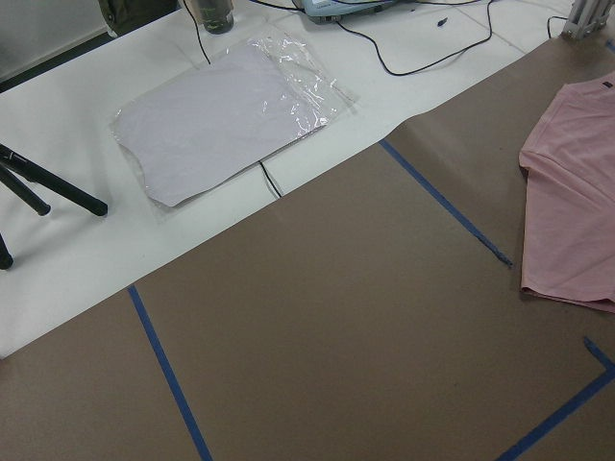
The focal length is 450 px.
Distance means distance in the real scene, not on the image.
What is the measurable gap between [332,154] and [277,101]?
17.5cm

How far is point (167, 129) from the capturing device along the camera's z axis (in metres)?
0.863

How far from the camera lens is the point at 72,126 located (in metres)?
0.906

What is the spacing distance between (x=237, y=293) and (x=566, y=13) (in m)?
0.879

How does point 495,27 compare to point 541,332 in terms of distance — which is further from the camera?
point 495,27

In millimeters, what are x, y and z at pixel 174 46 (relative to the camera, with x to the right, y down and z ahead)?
(-300, -419, 1003)

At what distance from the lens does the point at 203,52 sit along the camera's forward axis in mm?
983

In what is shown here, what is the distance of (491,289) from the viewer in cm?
52.5

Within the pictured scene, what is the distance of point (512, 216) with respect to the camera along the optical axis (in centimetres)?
57.0

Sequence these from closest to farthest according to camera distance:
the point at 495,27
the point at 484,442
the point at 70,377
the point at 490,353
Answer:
the point at 484,442
the point at 490,353
the point at 70,377
the point at 495,27

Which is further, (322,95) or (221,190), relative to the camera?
(322,95)

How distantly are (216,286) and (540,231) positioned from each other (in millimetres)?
411

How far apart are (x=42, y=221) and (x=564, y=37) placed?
0.935 meters

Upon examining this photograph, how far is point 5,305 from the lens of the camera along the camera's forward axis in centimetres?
70.7

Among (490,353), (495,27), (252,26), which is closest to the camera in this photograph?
(490,353)

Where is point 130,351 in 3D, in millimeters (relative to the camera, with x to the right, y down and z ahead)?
(-215, 143, 540)

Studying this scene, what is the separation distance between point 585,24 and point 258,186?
1.902ft

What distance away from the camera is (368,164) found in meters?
0.639

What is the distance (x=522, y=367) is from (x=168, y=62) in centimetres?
89.2

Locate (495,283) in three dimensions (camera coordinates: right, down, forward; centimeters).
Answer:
(22.1, 6.0, 52.8)

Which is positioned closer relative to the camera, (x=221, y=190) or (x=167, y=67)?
(x=221, y=190)

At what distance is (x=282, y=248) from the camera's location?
0.587 meters

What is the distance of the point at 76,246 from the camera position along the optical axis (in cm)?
75.1
